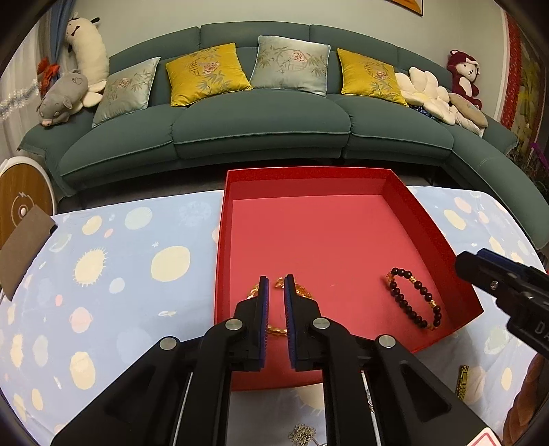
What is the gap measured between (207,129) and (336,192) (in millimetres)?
596

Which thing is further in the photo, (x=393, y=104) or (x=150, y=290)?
(x=393, y=104)

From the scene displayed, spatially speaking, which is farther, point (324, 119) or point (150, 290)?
point (324, 119)

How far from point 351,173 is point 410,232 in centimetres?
11.7

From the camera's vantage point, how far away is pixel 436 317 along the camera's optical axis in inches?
6.34

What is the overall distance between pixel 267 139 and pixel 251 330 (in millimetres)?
742

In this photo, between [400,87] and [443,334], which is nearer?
[443,334]

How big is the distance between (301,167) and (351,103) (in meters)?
0.80

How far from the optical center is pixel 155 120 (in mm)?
692

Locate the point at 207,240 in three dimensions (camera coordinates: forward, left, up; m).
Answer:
(0.244, 0.081, -0.011)

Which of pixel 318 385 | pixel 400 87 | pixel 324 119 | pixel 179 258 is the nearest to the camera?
pixel 318 385

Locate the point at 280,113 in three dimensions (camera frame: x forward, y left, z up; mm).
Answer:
(709, -16, 438)

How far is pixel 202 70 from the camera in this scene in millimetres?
808

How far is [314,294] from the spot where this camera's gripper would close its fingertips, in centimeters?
8.0

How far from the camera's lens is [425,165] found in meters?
1.11

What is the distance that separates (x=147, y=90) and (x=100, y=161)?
1.611 feet

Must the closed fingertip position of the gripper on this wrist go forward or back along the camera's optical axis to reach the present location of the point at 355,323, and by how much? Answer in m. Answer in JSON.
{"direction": "forward", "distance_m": 0.043}

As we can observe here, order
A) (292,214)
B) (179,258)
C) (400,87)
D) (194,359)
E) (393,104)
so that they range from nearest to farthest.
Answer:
(194,359), (179,258), (292,214), (393,104), (400,87)

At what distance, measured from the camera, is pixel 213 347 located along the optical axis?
0.06 metres

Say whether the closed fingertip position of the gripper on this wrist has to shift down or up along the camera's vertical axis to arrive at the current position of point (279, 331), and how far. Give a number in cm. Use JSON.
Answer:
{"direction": "down", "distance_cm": 5.1}

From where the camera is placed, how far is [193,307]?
0.18m

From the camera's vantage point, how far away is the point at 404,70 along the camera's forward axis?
100.0 centimetres

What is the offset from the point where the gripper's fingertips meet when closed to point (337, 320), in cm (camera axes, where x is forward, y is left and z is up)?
(4.7, -5.6, -4.7)

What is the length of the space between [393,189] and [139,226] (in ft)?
1.22

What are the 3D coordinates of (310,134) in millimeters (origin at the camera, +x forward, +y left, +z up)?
(731, -130, 359)

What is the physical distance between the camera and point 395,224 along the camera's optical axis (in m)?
0.27

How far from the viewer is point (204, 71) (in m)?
0.81
